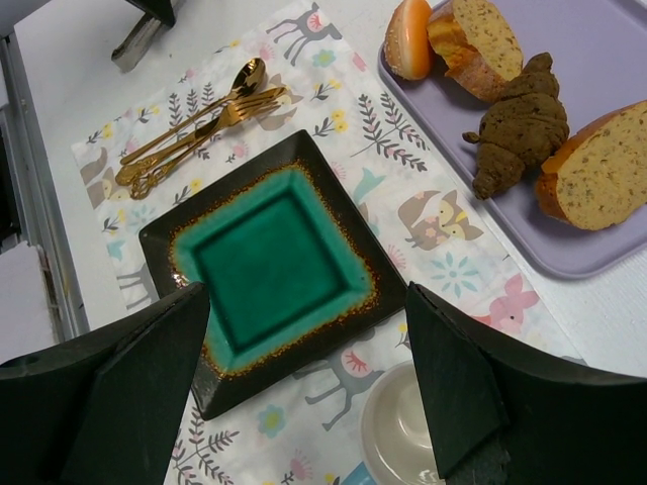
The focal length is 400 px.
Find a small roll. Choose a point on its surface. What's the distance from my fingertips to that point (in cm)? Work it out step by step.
Where the fingertips would meet: at (306, 292), depth ≈ 14.9 cm
Small roll: at (409, 38), depth ≈ 36.6 cm
Forward = object depth - fingertip depth = 36.6 - 14.9 = 21.7 cm
Right of the fingertips ≈ 8.7 cm
Down from the fingertips ≈ -21.2 cm
Distance = √(forward² + right² + down²) = √(21.7² + 8.7² + (-21.2)²) = 31.6 cm
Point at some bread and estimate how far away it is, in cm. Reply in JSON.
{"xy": [526, 121], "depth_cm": 30.1}
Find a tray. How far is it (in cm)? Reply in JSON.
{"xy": [607, 41], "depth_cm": 36.6}
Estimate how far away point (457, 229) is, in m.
0.35
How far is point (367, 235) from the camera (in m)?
0.35
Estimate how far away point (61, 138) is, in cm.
51.8
